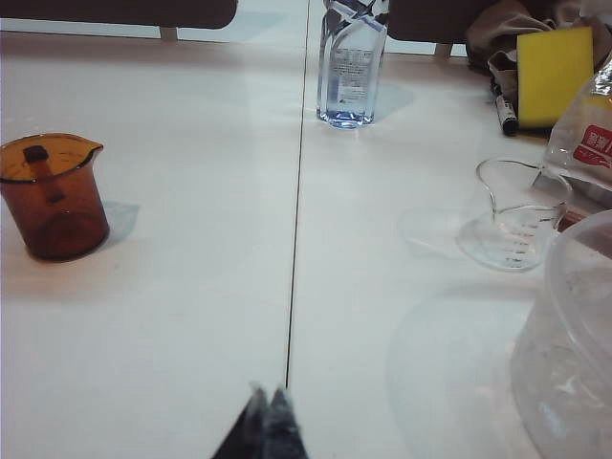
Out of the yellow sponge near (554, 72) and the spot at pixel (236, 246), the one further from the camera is the yellow sponge near (554, 72).
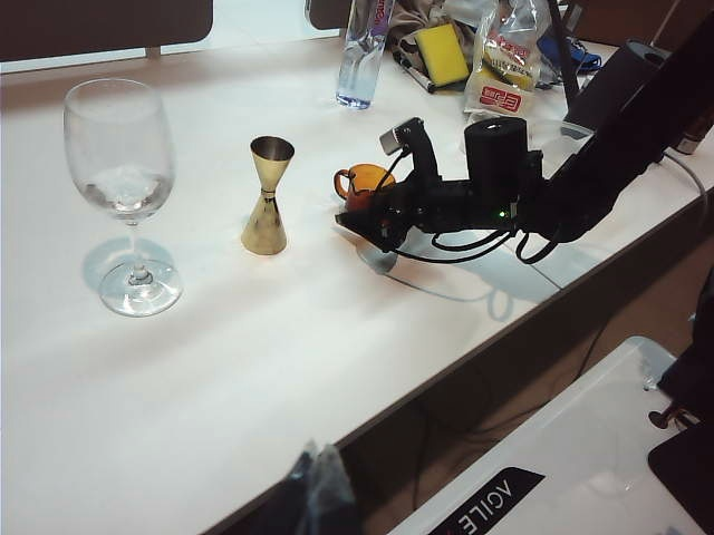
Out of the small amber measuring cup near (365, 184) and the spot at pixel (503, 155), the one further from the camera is the small amber measuring cup near (365, 184).
